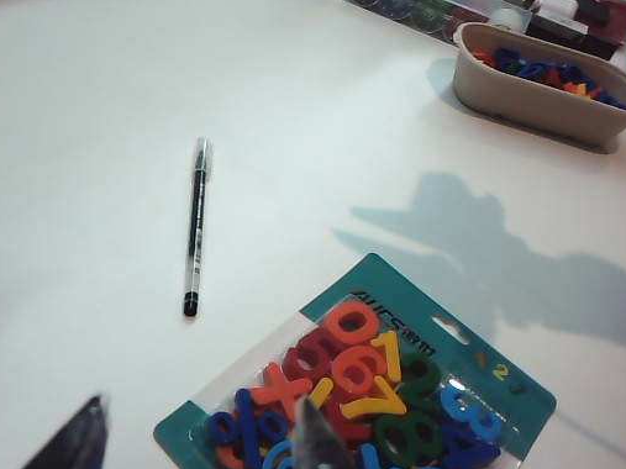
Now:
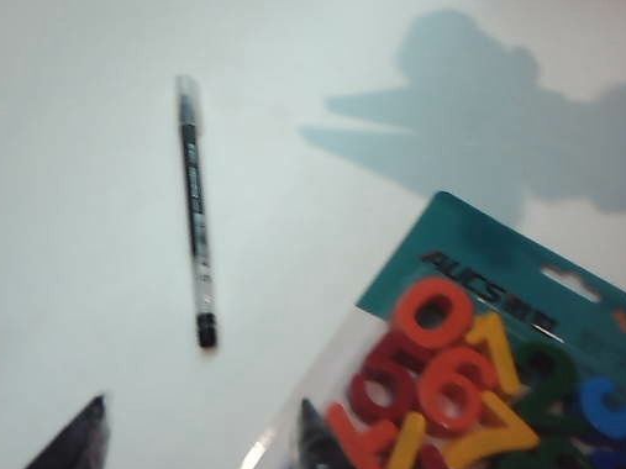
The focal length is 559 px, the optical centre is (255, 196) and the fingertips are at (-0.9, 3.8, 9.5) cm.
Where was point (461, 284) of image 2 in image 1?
[374, 312]
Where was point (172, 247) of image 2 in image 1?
[174, 247]
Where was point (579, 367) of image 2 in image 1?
[443, 376]
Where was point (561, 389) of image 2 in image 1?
[428, 386]
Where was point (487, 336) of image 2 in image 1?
[385, 343]
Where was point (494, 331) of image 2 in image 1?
[390, 341]
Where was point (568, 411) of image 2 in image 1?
[430, 399]
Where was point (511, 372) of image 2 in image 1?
[397, 367]
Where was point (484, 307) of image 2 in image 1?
[387, 328]
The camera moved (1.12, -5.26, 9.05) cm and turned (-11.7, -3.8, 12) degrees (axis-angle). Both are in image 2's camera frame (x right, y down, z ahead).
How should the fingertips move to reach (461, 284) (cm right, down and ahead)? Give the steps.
Same point in image 1: (374, 312)
Lens distortion: small
Corrected for the turn = (374, 312) rotated by (11.7, 3.8, -12) degrees = (421, 167)
Disparity in y = 167 - 284 = -117 px
Pixels from centre = 167 - 196 = -29 px
Depth = (focal length * move down - pixels from centre * move ahead) / disparity = (559 * (-5.26) - (-29) * 9.05) / (-117) = (-2940.34 - (-262.45)) / (-117) = -2677.89 / (-117) = 22.9 cm
Right of the camera = (x - centre x) * depth / focal length = (461 - 255) * 22.9 / 559 = 8.4 cm
Down from the camera = (y - centre y) * depth / focal length = (284 - 196) * 22.9 / 559 = 3.6 cm
Offset = (right, down, depth) - fingertips = (8.4, 3.6, 22.9) - (-0.9, 3.8, 9.5) = (9.3, -0.2, 13.4) cm
Is that point where the fingertips would close? no
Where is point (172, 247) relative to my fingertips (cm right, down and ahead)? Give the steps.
Same point in image 1: (174, 247)
Lens distortion: small
Corrected for the turn = (174, 247) rotated by (11.7, 3.8, -12) degrees = (212, 145)
Disparity in y = 145 - 247 = -102 px
Pixels from centre = 145 - 196 = -51 px
Depth = (focal length * move down - pixels from centre * move ahead) / disparity = (559 * (-5.26) - (-51) * 9.05) / (-102) = (-2940.34 - (-461.55)) / (-102) = -2478.79 / (-102) = 24.3 cm
Right of the camera = (x - centre x) * depth / focal length = (172 - 255) * 24.3 / 559 = -3.6 cm
Down from the camera = (y - centre y) * depth / focal length = (247 - 196) * 24.3 / 559 = 2.2 cm
Offset = (right, down, depth) - fingertips = (-3.6, 2.2, 24.3) - (-0.9, 3.8, 9.5) = (-2.7, -1.6, 14.8) cm
Is that point where the fingertips would close? no
